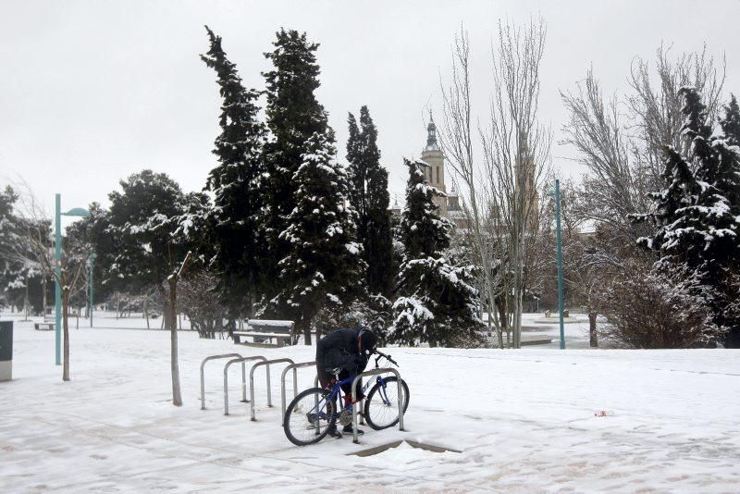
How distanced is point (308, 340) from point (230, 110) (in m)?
12.3

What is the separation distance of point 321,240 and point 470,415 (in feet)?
57.3

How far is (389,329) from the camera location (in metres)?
27.8

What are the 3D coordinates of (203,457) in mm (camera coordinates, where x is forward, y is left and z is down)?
(7211, 1872, 2359)

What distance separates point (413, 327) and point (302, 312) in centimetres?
466

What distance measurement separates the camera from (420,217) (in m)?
27.9

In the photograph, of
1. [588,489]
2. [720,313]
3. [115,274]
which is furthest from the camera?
[115,274]

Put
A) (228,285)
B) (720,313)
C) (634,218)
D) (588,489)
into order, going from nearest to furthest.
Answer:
(588,489) → (720,313) → (634,218) → (228,285)

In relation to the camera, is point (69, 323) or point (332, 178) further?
point (69, 323)

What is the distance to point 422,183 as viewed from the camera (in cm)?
2820

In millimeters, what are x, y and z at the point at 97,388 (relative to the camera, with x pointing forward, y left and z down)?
(13203, 5592, 2896)

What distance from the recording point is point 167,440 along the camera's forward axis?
814 cm

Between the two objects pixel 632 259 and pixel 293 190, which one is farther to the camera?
pixel 293 190

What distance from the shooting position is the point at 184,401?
11117 mm

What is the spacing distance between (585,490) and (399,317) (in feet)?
70.2

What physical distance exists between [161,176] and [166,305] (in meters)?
10.8

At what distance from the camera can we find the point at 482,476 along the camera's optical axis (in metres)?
6.06

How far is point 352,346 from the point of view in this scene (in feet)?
26.0

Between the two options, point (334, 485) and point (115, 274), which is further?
point (115, 274)

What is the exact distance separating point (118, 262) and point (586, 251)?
33.9m

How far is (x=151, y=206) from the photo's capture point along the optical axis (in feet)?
161

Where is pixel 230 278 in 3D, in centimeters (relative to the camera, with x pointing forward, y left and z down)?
(3047, 659, 151)

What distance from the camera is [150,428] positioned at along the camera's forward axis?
8.92 metres
